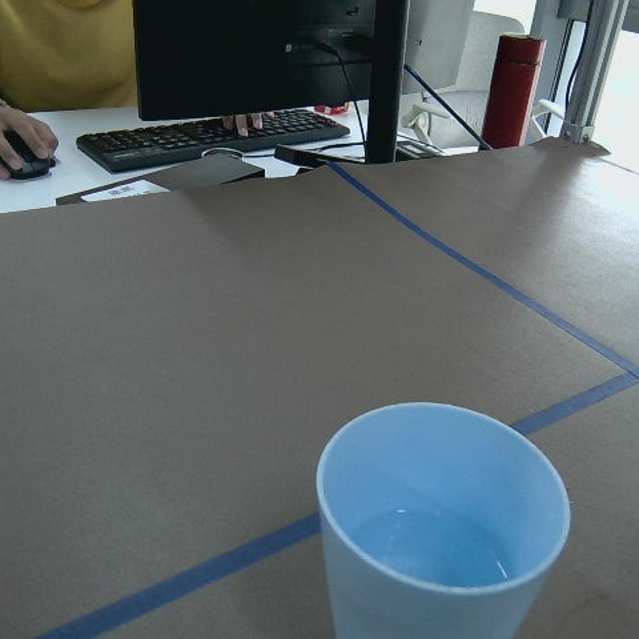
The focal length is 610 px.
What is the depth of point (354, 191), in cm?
64.0
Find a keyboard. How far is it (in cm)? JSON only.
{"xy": [129, 149], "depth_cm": 89.5}
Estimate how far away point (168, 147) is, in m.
0.920
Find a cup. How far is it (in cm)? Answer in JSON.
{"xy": [445, 509], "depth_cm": 23.5}
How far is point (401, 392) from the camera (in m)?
0.361
